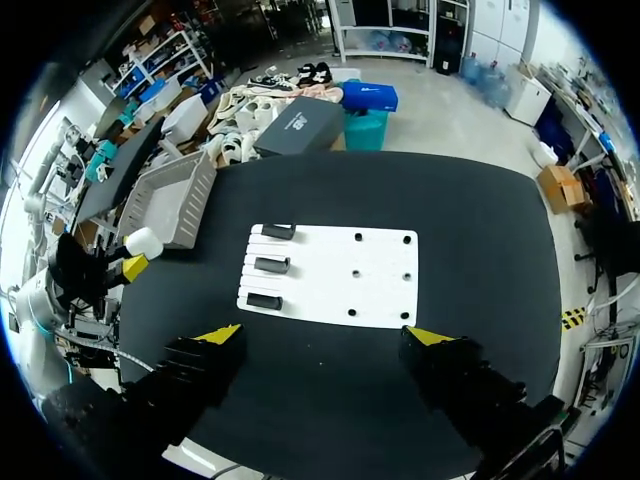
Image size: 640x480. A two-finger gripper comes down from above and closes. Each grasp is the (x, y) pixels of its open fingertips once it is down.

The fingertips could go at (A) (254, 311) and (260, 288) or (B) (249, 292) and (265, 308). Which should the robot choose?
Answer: A

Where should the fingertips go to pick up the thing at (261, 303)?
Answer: [[267, 315], [270, 289]]

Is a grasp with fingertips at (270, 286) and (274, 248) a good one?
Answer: Yes

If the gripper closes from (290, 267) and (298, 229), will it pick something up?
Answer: No

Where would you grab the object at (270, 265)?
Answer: [[274, 279], [278, 255]]

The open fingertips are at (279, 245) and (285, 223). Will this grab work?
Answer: Yes

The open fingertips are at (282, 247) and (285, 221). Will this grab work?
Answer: Yes

